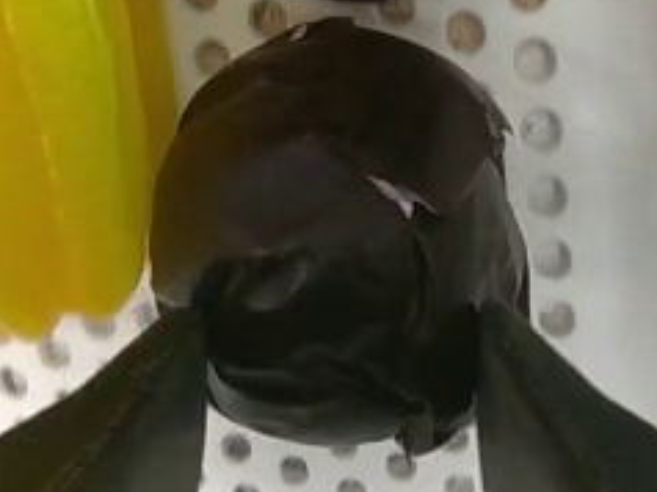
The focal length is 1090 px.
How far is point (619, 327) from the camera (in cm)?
19.3
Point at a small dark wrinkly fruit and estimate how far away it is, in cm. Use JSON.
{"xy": [335, 222], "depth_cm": 13.3}
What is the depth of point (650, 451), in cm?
9.3
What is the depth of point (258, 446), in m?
0.213
